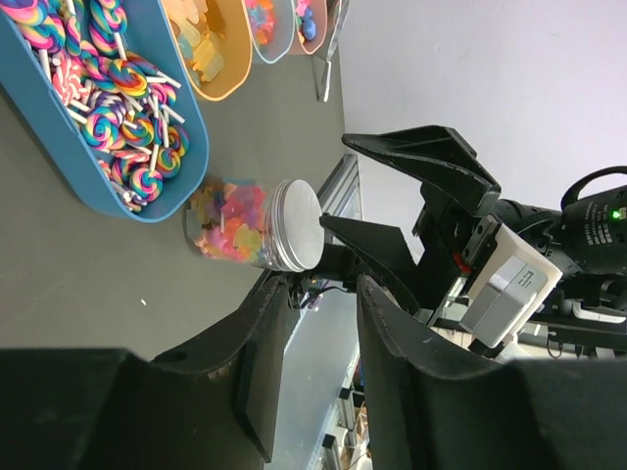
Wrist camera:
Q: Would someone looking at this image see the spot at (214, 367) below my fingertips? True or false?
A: True
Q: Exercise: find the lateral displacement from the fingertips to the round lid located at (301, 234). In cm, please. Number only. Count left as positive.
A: 1.8
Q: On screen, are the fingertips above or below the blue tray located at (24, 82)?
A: Below
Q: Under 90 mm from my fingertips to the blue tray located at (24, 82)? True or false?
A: False
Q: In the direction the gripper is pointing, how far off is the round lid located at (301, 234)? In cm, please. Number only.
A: 14.4
